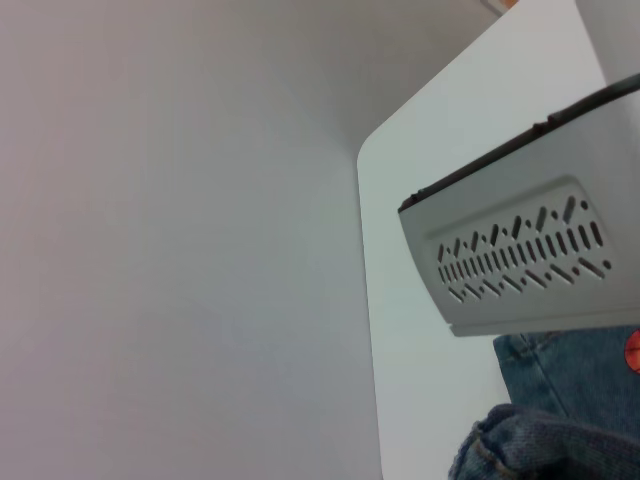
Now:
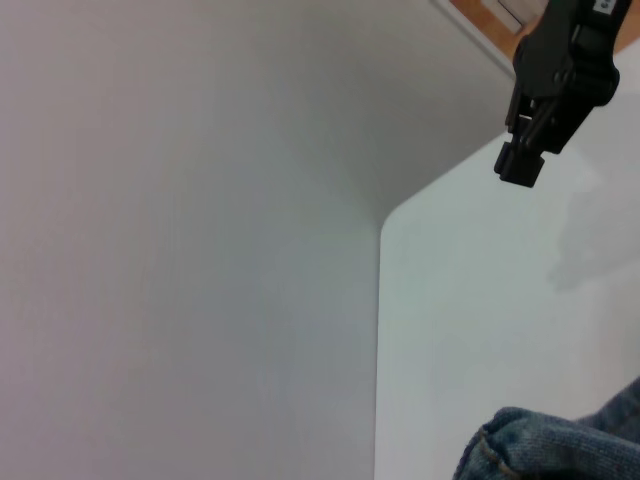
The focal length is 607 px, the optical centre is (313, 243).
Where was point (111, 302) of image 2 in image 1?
[123, 254]
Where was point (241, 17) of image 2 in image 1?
out of view
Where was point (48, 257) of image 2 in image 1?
[56, 217]
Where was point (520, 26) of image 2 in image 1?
out of view
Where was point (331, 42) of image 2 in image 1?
out of view
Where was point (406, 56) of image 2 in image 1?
out of view
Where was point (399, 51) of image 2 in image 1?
out of view
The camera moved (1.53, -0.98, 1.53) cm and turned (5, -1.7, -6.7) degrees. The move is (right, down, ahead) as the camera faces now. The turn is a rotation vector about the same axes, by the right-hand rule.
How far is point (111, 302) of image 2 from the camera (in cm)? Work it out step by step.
In image 1: (123, 254)
Lens distortion: small
With the camera's turn undone = (123, 254) rotated by (-5, 1.7, 6.7) degrees = (139, 286)
Shift in x = 139 - 111 = 28 px
Pixels from centre = 139 - 313 = -174 px
Depth = (focal length · move right - pixels from centre · move ahead) / shift = (607 · 1.53 - (-174) · 1.53) / 28 = (928.71 - (-266.22)) / 28 = 1194.93 / 28 = 42.7 cm
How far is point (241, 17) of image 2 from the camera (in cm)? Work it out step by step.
In image 1: out of view, so can't triangulate
Depth by eye ≈ 64.6 cm
